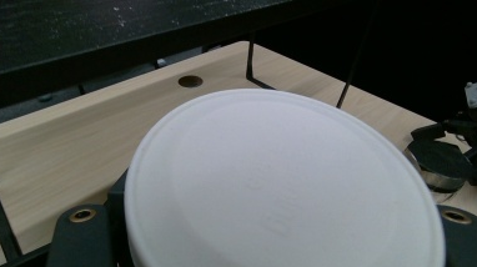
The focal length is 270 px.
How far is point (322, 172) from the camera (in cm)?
7.6
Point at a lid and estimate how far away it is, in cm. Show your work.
Position in the image: (281, 210)
Edges: (125, 194), (428, 194)
Span in pixels = 428 − 125 = 303 px
Real span ≈ 8.0 cm
Distance from the camera = focal length × real span / span in pixels = 270 × 8.0 / 303 = 7.1 cm
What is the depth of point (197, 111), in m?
0.091
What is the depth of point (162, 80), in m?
0.543
